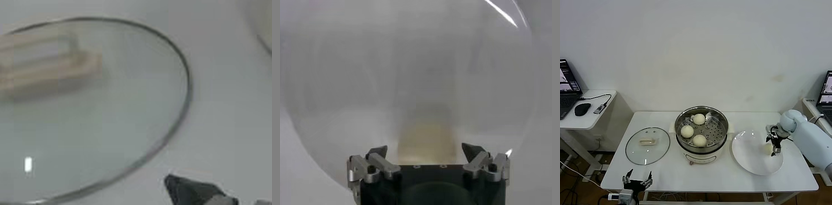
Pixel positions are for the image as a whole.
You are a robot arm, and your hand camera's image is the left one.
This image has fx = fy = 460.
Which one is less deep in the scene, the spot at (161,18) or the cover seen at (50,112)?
the cover seen at (50,112)

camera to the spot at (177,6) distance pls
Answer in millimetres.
roughly 544 mm

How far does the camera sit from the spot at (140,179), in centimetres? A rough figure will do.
roughly 35 cm

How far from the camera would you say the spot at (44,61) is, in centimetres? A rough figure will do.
roughly 42 cm

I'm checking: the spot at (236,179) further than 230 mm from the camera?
yes

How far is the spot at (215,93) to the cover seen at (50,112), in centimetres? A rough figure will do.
roughly 15 cm

